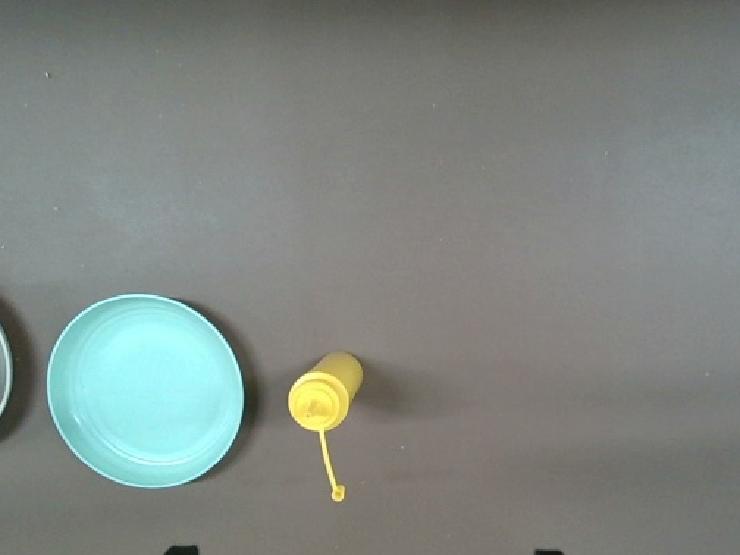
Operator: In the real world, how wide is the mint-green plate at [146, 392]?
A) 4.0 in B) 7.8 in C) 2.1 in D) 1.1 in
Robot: B)
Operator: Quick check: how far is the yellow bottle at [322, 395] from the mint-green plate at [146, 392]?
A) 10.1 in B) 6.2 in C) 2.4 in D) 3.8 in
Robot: A)
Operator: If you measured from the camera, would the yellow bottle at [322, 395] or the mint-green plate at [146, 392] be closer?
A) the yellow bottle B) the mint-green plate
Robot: A)
